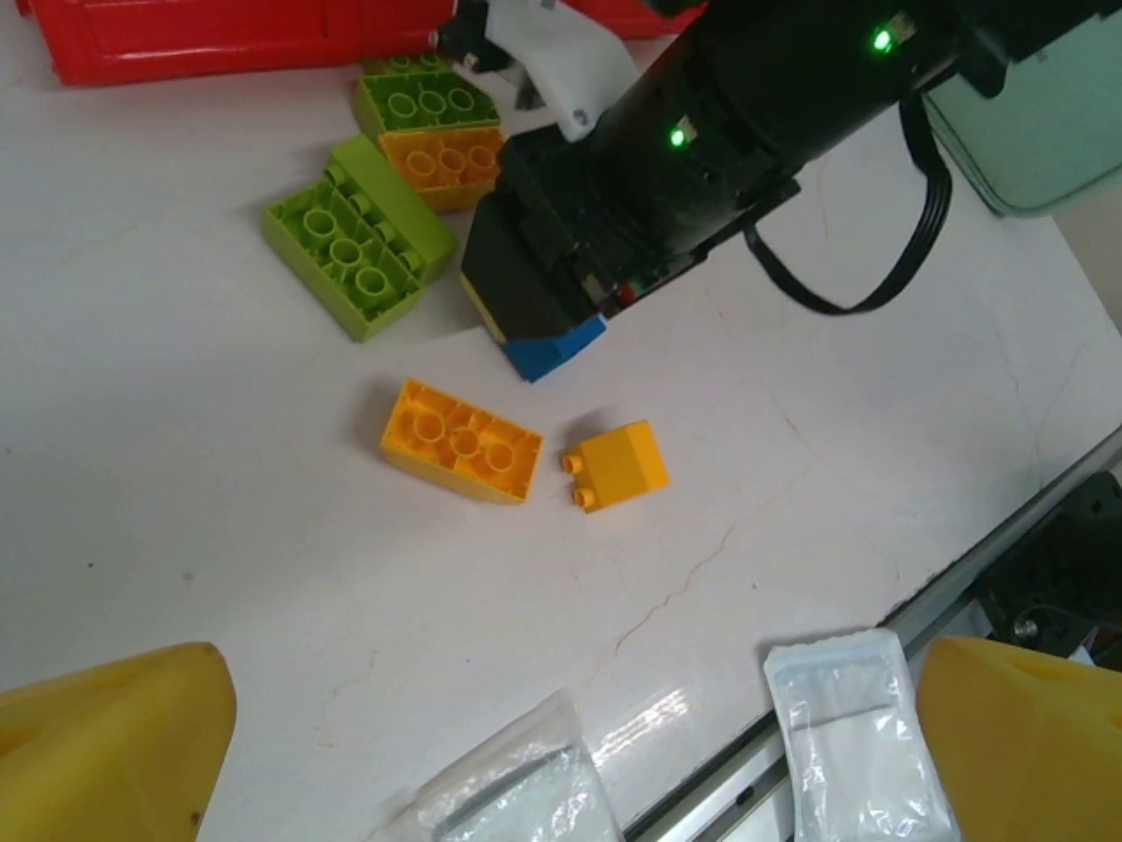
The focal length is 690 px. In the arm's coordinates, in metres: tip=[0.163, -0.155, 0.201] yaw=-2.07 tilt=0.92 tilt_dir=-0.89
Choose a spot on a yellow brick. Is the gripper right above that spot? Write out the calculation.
Yellow brick: pixel (617, 465)
Spot straight below the gripper: (343, 686)
Gap right in the image ≈ 0.105 m
Gap up in the image ≈ 0.092 m
Image right, in the arm's axes = (cos(yaw), sin(yaw)) = (cos(-2.07), sin(-2.07)) = (-0.479, -0.878)
Image up, in the arm's axes = (-sin(yaw), cos(yaw)) = (0.878, -0.479)
Move = gap right × image right + gap up × image up = 0.105 × (-0.479, -0.878) + 0.092 × (0.878, -0.479) = (0.030, -0.136) m
New position = tip + move = (0.163, -0.155) + (0.030, -0.136) = (0.193, -0.291) m
Length of the move = √(0.030² + (-0.136)²) = 0.139 m
Lined up (within 0.02 m)? 0.139 ≥ 0.02, so no
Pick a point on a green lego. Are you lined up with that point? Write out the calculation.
Green lego: pixel (356, 235)
Spot straight below the gripper: (343, 686)
Gap right in the image ≈ -0.017 m
Gap up in the image ≈ 0.180 m
Image right, in the arm's axes = (cos(yaw), sin(yaw)) = (cos(-2.07), sin(-2.07)) = (-0.479, -0.878)
Image up, in the arm's axes = (-sin(yaw), cos(yaw)) = (0.878, -0.479)
Move = gap right × image right + gap up × image up = -0.017 × (-0.479, -0.878) + 0.180 × (0.878, -0.479) = (0.166, -0.071) m
New position = tip + move = (0.163, -0.155) + (0.166, -0.071) = (0.329, -0.226) m
Length of the move = √(0.166² + (-0.071)²) = 0.181 m
Lined up (within 0.02 m)? 0.181 ≥ 0.02, so no
